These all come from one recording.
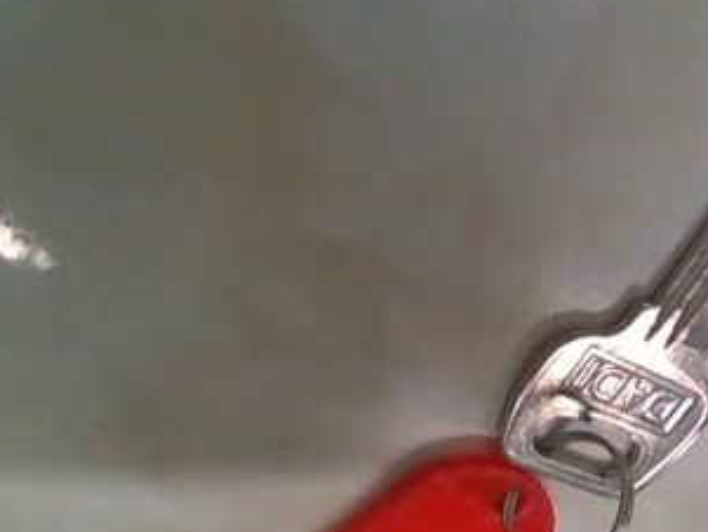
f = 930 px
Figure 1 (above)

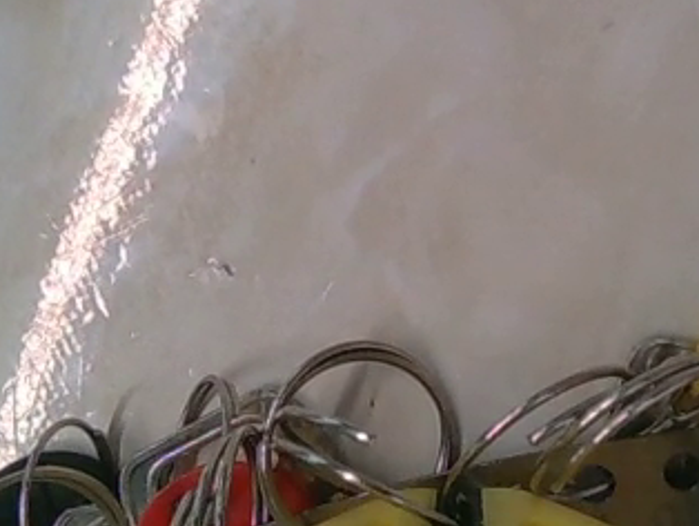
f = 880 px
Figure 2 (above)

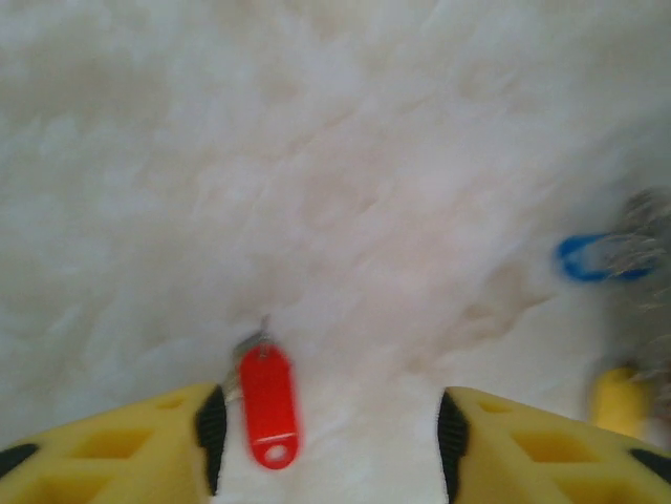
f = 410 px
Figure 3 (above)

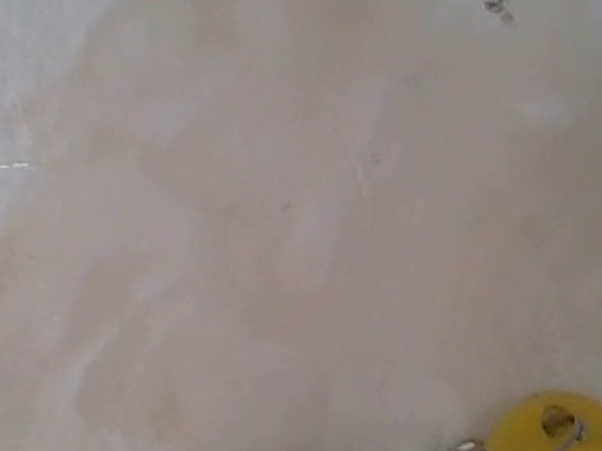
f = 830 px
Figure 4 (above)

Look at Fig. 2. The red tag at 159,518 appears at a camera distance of 105 mm.
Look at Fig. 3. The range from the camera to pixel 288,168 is 194 mm.
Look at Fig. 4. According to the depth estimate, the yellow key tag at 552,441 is 105 mm from the camera.
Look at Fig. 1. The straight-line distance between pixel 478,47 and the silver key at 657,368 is 44 mm.
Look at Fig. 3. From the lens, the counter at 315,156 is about 196 mm away.
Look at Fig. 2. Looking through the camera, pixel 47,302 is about 111 mm away.
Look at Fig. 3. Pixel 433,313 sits 184 mm from the camera.
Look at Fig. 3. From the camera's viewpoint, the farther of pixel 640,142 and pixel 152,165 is pixel 640,142.
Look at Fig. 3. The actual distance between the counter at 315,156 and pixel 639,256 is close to 164 mm.
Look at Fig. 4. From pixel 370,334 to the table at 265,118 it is 32 mm.
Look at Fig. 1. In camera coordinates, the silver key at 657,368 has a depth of 104 mm.
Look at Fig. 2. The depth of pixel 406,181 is 102 mm.
